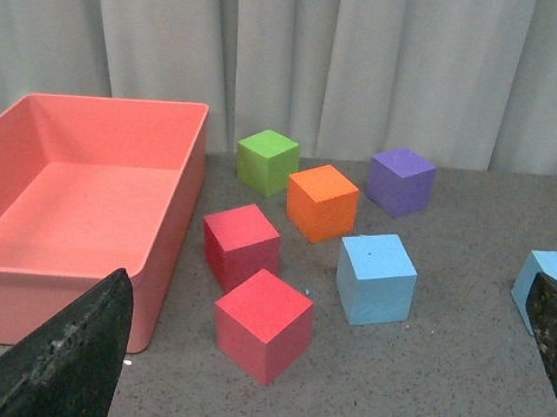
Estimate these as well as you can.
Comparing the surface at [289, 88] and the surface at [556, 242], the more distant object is the surface at [289, 88].
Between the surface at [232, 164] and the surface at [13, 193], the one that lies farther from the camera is the surface at [232, 164].
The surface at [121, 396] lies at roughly 380 millimeters from the camera.
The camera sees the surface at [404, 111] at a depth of 679 millimeters.
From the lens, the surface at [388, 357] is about 423 millimeters away.
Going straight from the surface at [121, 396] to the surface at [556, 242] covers 522 millimeters.
